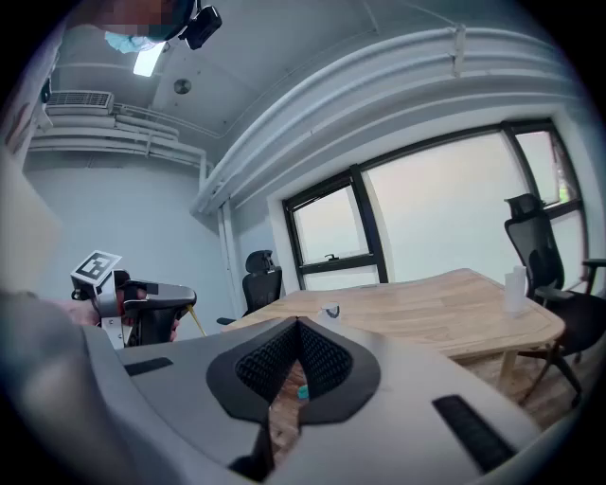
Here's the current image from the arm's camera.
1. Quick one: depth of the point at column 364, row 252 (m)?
1.30 m
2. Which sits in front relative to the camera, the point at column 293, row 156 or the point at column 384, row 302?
The point at column 384, row 302
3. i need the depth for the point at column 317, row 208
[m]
1.55 m
